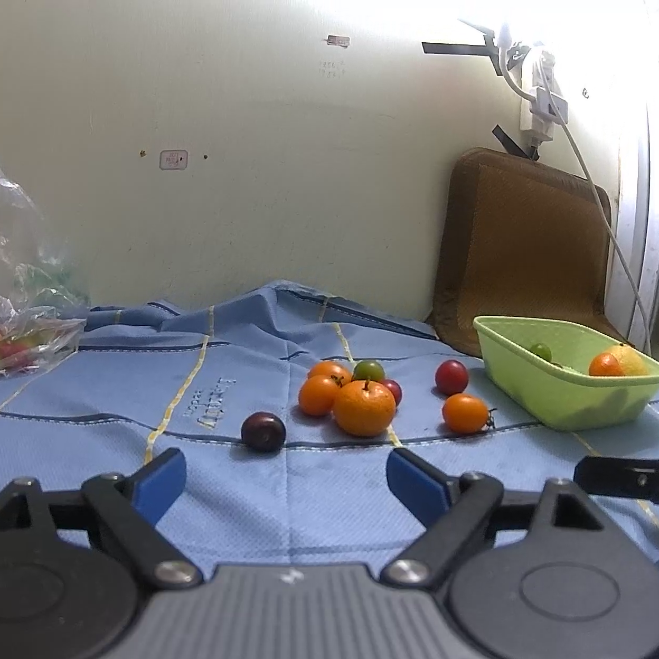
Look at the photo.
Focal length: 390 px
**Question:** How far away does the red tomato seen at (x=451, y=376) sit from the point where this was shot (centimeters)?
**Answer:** 31.0

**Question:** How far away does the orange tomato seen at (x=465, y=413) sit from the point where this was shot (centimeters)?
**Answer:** 25.1

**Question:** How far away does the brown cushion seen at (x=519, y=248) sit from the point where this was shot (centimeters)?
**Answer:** 48.1

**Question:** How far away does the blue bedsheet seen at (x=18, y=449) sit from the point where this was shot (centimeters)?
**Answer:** 21.2

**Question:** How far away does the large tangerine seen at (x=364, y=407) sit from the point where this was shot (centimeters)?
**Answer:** 24.4

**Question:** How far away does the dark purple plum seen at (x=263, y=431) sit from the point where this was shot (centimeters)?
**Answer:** 23.2

